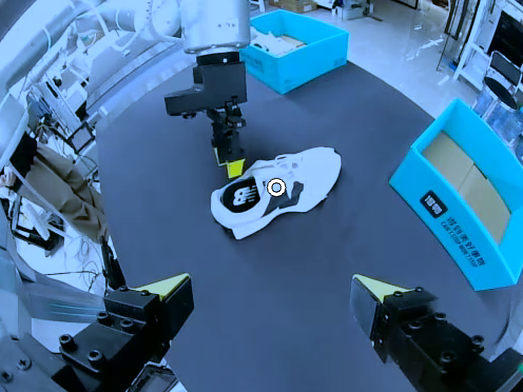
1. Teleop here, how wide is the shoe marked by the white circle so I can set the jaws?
approximately 11 cm
